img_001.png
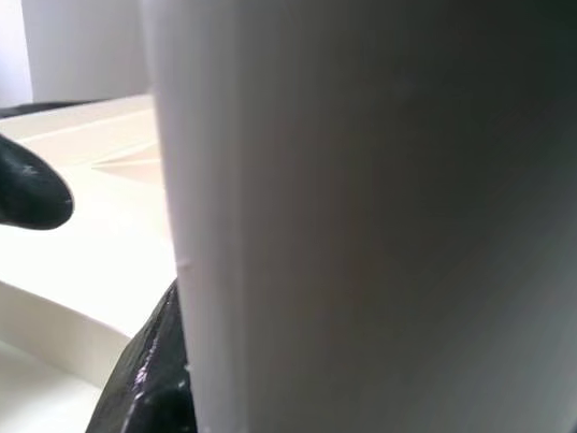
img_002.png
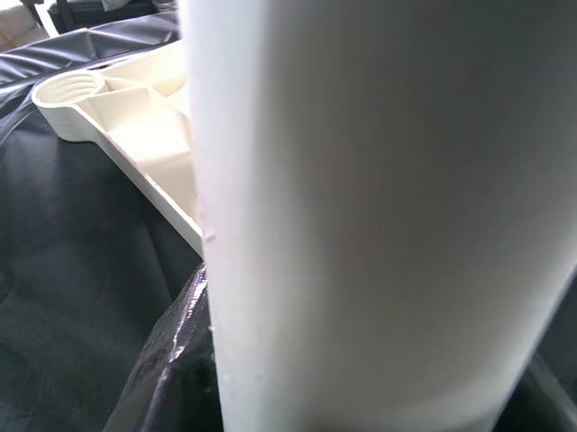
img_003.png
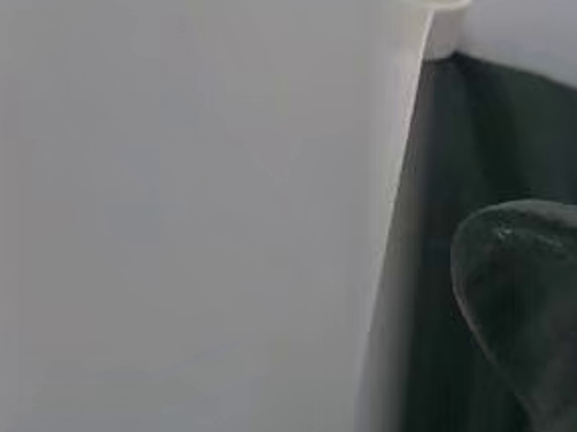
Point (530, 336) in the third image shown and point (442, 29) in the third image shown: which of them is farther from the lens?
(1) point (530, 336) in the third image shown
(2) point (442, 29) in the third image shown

(2)

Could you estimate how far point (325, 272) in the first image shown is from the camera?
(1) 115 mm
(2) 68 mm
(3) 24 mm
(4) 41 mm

(2)

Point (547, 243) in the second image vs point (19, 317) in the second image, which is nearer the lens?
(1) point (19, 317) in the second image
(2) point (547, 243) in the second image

(2)

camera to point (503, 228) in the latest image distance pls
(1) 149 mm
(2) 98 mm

(2)

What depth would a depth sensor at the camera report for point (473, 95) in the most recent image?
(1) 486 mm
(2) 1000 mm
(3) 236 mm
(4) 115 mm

(1)

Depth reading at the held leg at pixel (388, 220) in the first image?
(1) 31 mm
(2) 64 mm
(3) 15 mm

(2)

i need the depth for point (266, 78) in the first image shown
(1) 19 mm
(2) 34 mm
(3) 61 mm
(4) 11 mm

(3)

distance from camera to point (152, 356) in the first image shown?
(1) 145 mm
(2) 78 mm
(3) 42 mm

(2)

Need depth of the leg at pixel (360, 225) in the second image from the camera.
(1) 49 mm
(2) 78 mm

(1)

